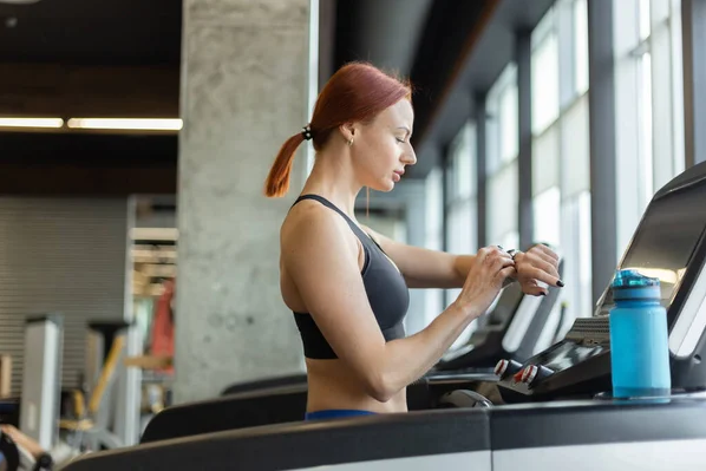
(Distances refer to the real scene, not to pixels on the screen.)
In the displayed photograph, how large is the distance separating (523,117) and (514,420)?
548cm

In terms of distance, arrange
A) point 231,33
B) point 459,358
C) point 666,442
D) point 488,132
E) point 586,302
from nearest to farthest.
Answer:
point 666,442, point 459,358, point 231,33, point 586,302, point 488,132

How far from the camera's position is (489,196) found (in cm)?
836

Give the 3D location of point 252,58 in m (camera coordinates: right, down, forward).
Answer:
(-0.40, -0.70, 3.74)

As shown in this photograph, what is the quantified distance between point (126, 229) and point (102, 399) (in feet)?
14.0

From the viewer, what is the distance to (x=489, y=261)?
1.49 metres

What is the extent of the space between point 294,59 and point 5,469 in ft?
6.13

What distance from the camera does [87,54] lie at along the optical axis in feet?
26.5

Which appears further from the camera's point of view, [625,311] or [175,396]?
[175,396]

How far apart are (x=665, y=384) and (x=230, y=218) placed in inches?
98.7

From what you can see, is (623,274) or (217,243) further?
(217,243)

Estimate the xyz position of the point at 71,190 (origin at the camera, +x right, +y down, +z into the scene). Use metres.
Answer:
(-3.34, -0.53, 11.28)

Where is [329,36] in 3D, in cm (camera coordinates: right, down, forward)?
(-17, -145, 692)

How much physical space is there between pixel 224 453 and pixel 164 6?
619cm

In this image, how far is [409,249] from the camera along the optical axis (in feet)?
6.29

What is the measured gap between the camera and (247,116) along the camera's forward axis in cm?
370

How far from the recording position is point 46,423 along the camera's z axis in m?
6.02

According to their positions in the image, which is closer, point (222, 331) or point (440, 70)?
point (222, 331)

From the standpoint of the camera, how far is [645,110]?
4535 millimetres

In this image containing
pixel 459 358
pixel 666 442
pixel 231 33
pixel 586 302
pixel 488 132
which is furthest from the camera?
pixel 488 132

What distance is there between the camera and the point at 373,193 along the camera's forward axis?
44.7 feet

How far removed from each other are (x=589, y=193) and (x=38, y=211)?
7.96 meters

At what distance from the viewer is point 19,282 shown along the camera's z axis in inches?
427
